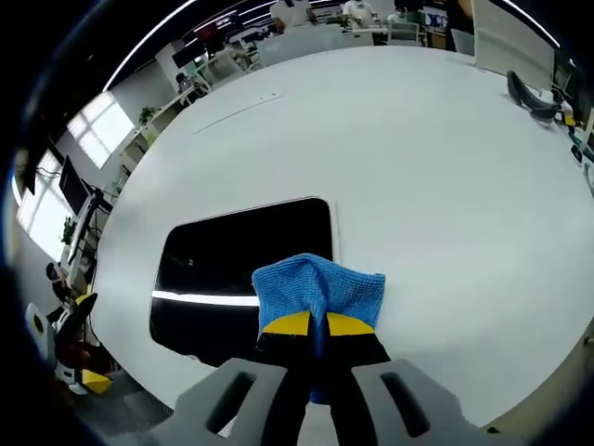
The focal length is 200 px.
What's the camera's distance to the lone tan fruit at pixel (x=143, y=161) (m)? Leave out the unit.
Not in view.
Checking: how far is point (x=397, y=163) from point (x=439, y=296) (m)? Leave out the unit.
0.140
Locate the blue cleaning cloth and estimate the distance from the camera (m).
(x=318, y=287), 0.115 m
